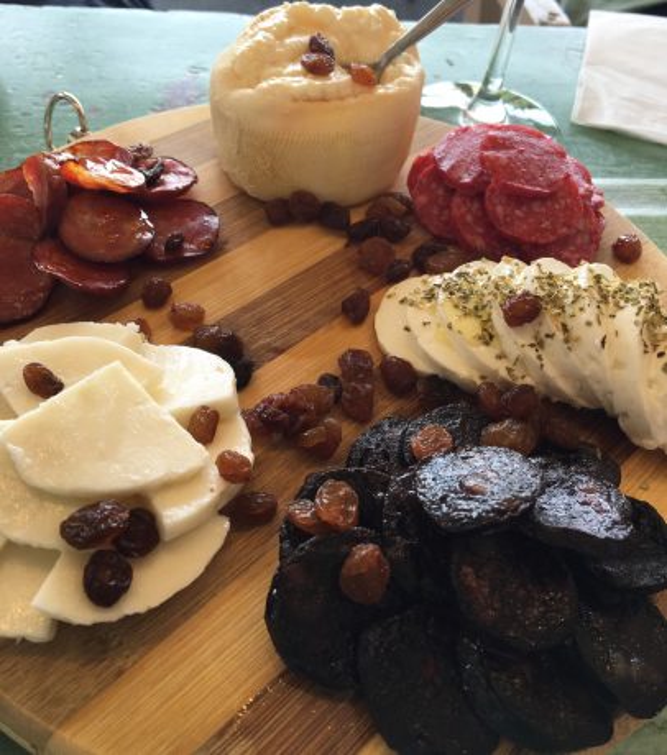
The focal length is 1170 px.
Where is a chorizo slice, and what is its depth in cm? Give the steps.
Pixel: (79, 269)
Edge pixels: (33, 251), (125, 288)
Size in the image = sqrt((125 - 33)**2 + (288 - 251)**2) = 99 px
Real size ~ 3.8 cm
Depth = focal length * real size / size in the image = 1170 * 3.8 / 99 = 44.9 cm
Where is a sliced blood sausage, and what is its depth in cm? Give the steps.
Pixel: (319, 611)
Edge pixels: (319, 537), (319, 683)
Size in the image = 683 - 537 = 146 px
Real size ~ 4.2 cm
Depth = focal length * real size / size in the image = 1170 * 4.2 / 146 = 33.7 cm
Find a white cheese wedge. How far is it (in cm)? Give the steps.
Pixel: (143, 581)
Edge pixels: (38, 609), (224, 540)
Size in the image = sqrt((224 - 38)**2 + (609 - 540)**2) = 198 px
Real size ~ 5.9 cm
Depth = focal length * real size / size in the image = 1170 * 5.9 / 198 = 34.9 cm
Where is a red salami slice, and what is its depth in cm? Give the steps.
Pixel: (534, 212)
Edge pixels: (487, 212), (582, 212)
Size in the image = 582 - 487 = 95 px
Real size ~ 3.8 cm
Depth = focal length * real size / size in the image = 1170 * 3.8 / 95 = 46.8 cm
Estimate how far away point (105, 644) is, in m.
0.348
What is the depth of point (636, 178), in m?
0.590
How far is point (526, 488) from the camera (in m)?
0.333
